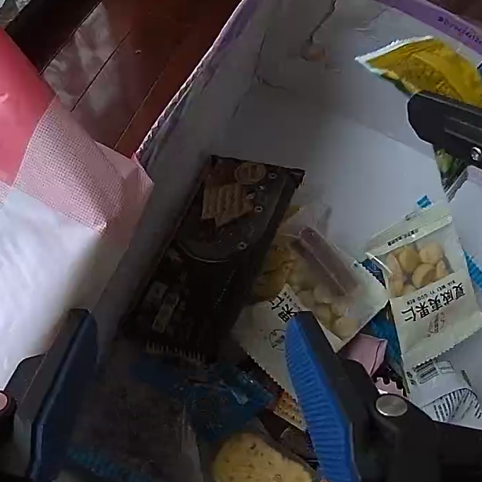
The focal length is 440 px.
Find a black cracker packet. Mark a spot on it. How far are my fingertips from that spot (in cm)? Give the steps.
Where the fingertips would meet: at (187, 320), depth ≈ 13.1 cm
Black cracker packet: at (211, 257), depth ≈ 24.1 cm
Forward = object depth - fingertip depth = 24.1 - 13.1 = 11.0 cm
Right of the fingertips ≈ 1.3 cm
Down from the fingertips ≈ -0.7 cm
Distance = √(forward² + right² + down²) = √(11.0² + 1.3² + (-0.7)²) = 11.1 cm
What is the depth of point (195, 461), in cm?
19.7
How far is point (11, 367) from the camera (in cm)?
10.8
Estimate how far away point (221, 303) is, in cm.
22.9
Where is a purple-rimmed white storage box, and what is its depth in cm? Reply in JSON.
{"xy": [271, 3], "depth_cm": 22.2}
